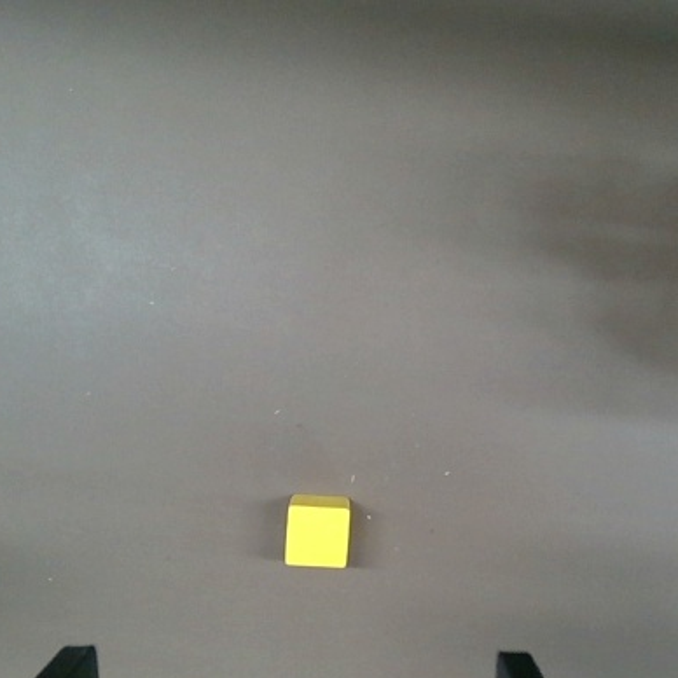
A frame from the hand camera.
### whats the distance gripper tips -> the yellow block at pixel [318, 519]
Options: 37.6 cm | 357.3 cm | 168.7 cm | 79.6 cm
37.6 cm

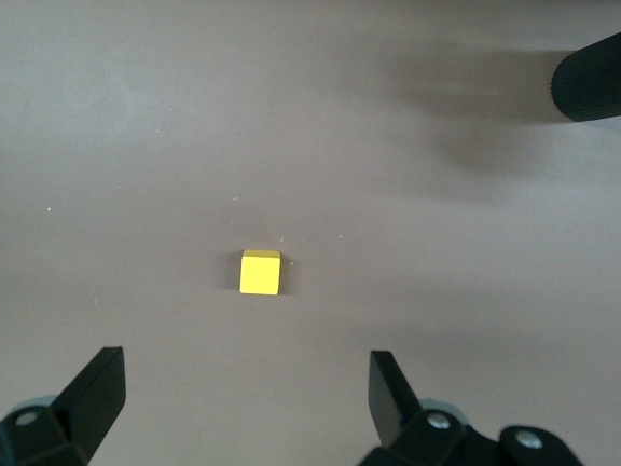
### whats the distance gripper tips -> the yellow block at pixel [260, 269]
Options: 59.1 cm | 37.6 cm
37.6 cm

